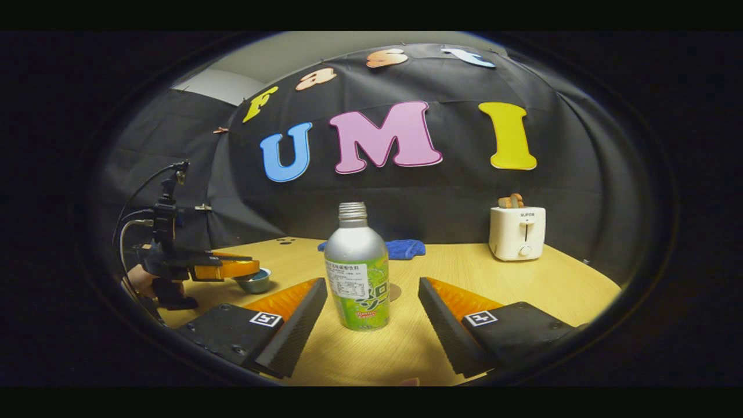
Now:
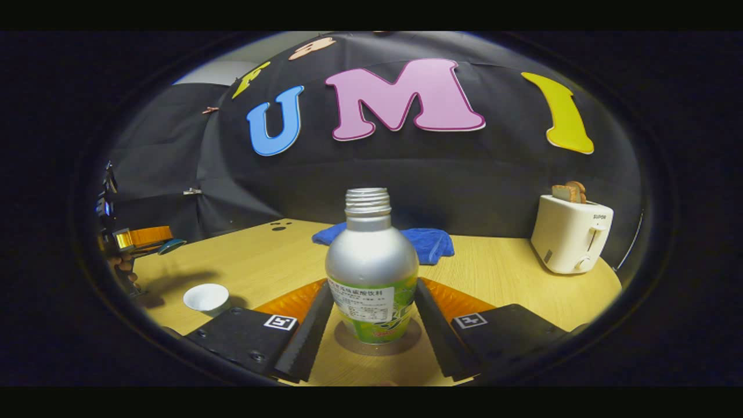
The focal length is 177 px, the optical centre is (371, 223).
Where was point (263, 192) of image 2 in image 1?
[270, 213]
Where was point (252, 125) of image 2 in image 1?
[266, 153]
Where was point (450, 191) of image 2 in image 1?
[421, 211]
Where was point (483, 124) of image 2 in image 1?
[440, 159]
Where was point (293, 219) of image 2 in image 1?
[296, 237]
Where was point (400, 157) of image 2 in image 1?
[383, 187]
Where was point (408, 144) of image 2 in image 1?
[389, 177]
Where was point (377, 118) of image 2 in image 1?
[367, 156]
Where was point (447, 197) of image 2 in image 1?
[420, 215]
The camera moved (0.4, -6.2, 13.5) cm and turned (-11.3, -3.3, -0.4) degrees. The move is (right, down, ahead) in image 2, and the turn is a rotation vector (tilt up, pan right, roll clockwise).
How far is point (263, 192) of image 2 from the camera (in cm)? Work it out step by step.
In image 1: (270, 213)
Lens distortion: too large to triangulate
Estimated depth ~ 61.2 cm
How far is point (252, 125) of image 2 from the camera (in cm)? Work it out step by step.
In image 1: (266, 153)
Lens distortion: too large to triangulate
Estimated depth ~ 42.6 cm
